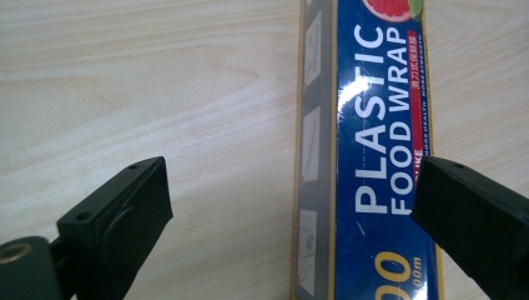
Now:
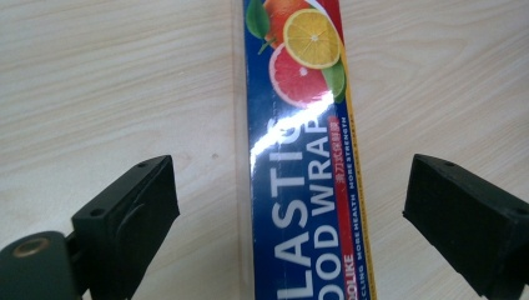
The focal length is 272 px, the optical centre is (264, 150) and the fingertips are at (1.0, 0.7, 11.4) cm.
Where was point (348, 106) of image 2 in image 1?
[423, 28]
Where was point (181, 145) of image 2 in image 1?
[250, 62]
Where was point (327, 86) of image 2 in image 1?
[409, 6]
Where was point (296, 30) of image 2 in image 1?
out of view
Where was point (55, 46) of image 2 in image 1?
out of view
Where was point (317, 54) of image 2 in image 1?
out of view
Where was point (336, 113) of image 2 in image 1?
[415, 29]
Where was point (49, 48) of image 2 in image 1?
out of view
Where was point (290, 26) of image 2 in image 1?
out of view
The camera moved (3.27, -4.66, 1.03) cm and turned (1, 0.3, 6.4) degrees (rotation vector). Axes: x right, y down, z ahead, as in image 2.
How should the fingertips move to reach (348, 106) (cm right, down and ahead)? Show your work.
Match in image 1: (423, 28)
Lens distortion: small
Corrected for the turn = (423, 28) rotated by (-1, -0.3, -6.4) degrees = (406, 17)
Shift in y = 17 - 106 = -89 px
Pixels from centre = 17 - 150 = -133 px
Depth = (focal length * move down - pixels from centre * move ahead) / shift = (272 * (-4.66) - (-133) * 1.03) / (-89) = (-1267.52 - (-136.99)) / (-89) = -1130.53 / (-89) = 12.7 cm
Right of the camera = (x - centre x) * depth / focal length = (348 - 264) * 12.7 / 272 = 3.9 cm
Down from the camera = (y - centre y) * depth / focal length = (106 - 150) * 12.7 / 272 = -2.1 cm
From the fingertips = (right, down, depth) - fingertips = (3.9, -2.1, 12.7) - (1.0, 0.7, 11.4) = (2.9, -2.8, 1.3) cm
Is that point where the fingertips would close? no
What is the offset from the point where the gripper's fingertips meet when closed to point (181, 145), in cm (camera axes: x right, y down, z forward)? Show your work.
Match in image 1: (250, 62)
Lens distortion: small
Corrected for the turn = (250, 62) rotated by (-1, -0.3, -6.4) degrees = (239, 69)
Shift in y = 69 - 145 = -76 px
Pixels from centre = 69 - 150 = -81 px
Depth = (focal length * move down - pixels from centre * move ahead) / shift = (272 * (-4.66) - (-81) * 1.03) / (-76) = (-1267.52 - (-83.43)) / (-76) = -1184.09 / (-76) = 15.6 cm
Right of the camera = (x - centre x) * depth / focal length = (181 - 264) * 15.6 / 272 = -4.8 cm
Down from the camera = (y - centre y) * depth / focal length = (145 - 150) * 15.6 / 272 = -0.3 cm
From the fingertips = (right, down, depth) - fingertips = (-4.8, -0.3, 15.6) - (1.0, 0.7, 11.4) = (-5.8, -1.0, 4.2) cm
Is that point where the fingertips would close? no
